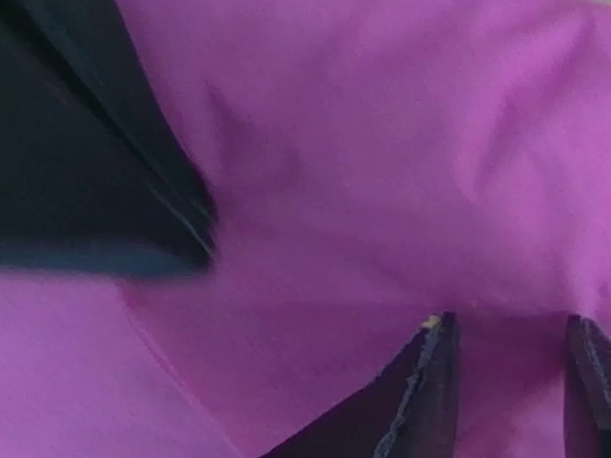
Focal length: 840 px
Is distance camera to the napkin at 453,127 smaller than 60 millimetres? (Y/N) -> N.
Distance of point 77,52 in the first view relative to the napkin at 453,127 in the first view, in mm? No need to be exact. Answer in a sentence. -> My estimate is 59 millimetres.
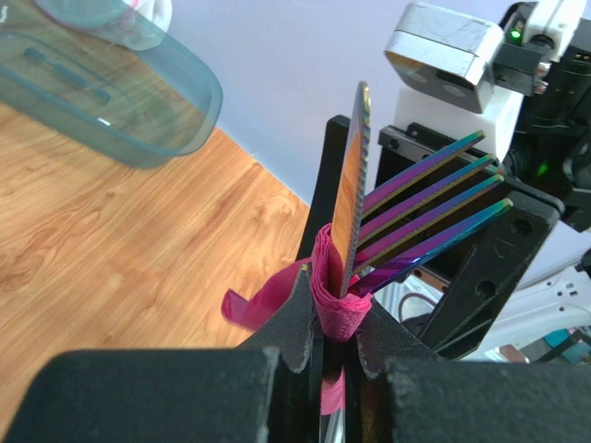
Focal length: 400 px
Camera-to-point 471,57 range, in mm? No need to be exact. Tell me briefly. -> About 142 millimetres.
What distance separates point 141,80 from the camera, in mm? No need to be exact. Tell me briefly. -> Roughly 666 millimetres from the viewpoint.
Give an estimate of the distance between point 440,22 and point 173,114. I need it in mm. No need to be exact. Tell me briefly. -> 584 millimetres
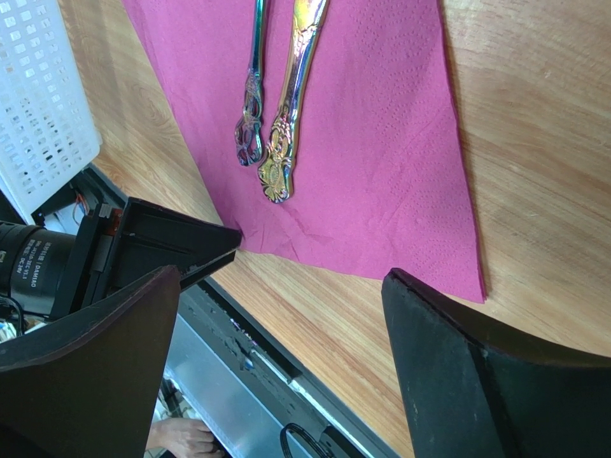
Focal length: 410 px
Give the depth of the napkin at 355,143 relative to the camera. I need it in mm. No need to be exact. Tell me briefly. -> Roughly 183 millimetres from the viewpoint.
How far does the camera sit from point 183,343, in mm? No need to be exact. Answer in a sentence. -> I'd say 629 millimetres.
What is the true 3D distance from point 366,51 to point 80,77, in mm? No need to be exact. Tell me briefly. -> Around 346 millimetres.
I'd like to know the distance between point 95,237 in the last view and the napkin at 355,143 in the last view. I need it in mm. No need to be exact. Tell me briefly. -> ~176 millimetres
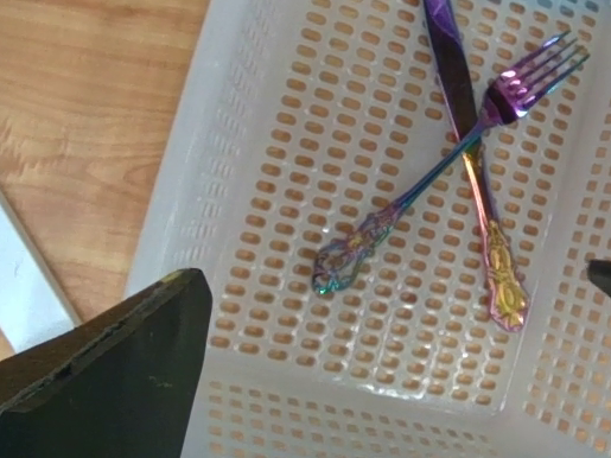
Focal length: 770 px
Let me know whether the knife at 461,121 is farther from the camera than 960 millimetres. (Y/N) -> N.
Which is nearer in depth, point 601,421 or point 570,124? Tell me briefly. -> Point 601,421, I think.
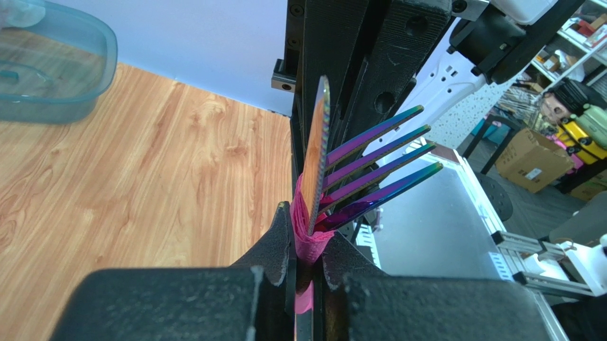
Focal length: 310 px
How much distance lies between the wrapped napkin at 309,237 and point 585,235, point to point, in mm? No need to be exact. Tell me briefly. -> Looks like 2043 millimetres.
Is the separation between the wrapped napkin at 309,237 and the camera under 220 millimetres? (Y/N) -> Y.
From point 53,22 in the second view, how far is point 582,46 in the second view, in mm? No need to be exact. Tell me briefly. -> approx 687 millimetres
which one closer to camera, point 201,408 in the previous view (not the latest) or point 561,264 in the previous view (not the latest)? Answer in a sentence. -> Point 201,408 in the previous view (not the latest) is nearer.
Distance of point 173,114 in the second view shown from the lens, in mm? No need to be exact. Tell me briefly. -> 669 millimetres.
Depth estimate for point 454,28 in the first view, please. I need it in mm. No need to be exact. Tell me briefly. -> Close to 138 millimetres.
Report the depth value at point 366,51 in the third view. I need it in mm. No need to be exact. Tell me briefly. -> About 157 millimetres from the camera.
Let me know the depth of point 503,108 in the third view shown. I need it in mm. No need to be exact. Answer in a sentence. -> I'd estimate 134 millimetres.
